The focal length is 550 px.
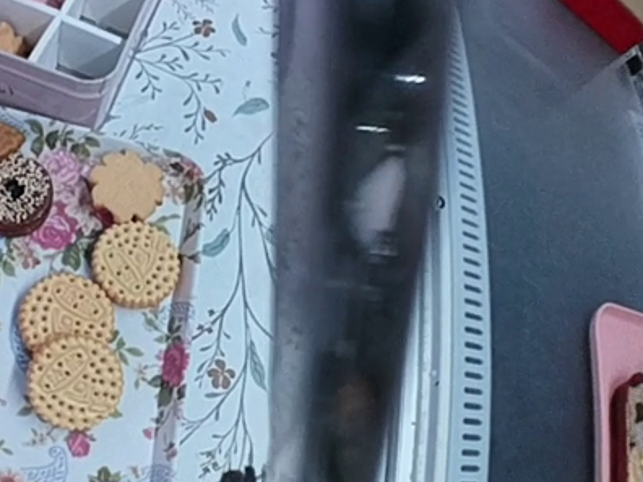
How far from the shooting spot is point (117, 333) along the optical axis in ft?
0.897

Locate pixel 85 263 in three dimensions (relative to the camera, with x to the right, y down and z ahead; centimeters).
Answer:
(-12.6, 1.3, 27.7)

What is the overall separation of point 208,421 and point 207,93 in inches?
8.32

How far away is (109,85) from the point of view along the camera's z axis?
0.878ft

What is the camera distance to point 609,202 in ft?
1.851

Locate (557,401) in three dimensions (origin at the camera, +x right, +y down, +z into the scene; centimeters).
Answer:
(19.6, 13.2, 41.8)

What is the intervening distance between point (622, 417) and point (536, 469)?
0.364 ft

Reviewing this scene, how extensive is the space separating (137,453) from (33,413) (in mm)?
56

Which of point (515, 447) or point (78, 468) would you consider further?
point (515, 447)

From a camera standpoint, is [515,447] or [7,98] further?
[515,447]

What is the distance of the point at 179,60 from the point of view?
0.355m

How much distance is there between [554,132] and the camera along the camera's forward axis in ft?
1.807

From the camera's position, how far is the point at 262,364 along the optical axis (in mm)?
311

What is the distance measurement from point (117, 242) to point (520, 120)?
1.354 ft

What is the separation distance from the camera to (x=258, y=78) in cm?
38.3

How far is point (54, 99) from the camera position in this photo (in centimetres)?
26.5

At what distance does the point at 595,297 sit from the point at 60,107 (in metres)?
0.476

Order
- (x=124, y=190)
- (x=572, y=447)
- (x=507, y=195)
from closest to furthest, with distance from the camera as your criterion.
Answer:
(x=124, y=190) → (x=572, y=447) → (x=507, y=195)

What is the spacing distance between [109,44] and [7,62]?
0.199ft

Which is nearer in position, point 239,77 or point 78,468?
point 78,468

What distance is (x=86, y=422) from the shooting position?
0.789 feet

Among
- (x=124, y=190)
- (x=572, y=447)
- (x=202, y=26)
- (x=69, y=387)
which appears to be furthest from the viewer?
(x=572, y=447)

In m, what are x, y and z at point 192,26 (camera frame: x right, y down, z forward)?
(-0.091, -0.155, 0.371)
